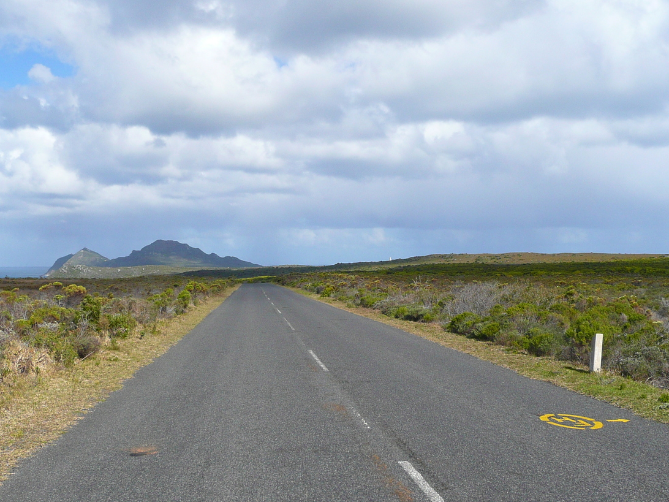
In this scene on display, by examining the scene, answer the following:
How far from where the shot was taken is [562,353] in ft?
42.0

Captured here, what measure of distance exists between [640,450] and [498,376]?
15.0 feet

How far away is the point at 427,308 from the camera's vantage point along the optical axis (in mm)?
24336

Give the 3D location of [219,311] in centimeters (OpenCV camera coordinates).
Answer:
(-628, 333, 2917)

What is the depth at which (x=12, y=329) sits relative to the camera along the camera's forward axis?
43.4ft

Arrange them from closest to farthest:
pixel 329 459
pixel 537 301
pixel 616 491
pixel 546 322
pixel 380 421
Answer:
1. pixel 616 491
2. pixel 329 459
3. pixel 380 421
4. pixel 546 322
5. pixel 537 301

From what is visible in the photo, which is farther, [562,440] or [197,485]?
[562,440]

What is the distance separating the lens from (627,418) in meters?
7.41

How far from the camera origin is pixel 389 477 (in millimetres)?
5052

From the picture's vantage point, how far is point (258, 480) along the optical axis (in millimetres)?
5026

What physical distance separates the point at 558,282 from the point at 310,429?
141ft

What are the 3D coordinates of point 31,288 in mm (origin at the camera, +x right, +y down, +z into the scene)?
(-26041, 3275, 46135)

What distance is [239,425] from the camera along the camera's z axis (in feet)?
22.9

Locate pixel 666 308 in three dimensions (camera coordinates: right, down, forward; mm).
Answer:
(13745, 2415, 22308)

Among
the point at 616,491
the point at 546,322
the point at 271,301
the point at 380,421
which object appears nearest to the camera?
the point at 616,491

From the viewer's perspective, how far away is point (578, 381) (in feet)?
32.7

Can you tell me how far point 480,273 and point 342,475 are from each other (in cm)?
6725

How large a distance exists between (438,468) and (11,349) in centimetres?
906

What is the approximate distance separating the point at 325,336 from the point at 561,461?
1207 centimetres

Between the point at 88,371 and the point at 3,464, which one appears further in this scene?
the point at 88,371

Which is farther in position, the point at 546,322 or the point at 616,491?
the point at 546,322

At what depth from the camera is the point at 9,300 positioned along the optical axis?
69.5 feet

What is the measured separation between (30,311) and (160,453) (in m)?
13.2
